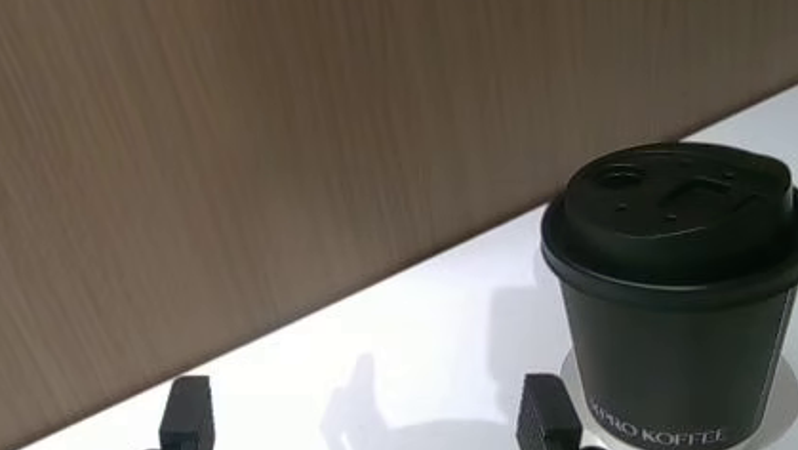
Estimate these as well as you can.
[request] How far is the cup from me, looking through this camera?
(A) 3.2 cm (B) 11.7 cm (C) 22.4 cm (D) 6.1 cm
[reply] (C) 22.4 cm
[request] How wide does the hand have to open to take the cup?
(A) 4.1 cm (B) 6.0 cm (C) 2.8 cm (D) 8.7 cm
[reply] (D) 8.7 cm
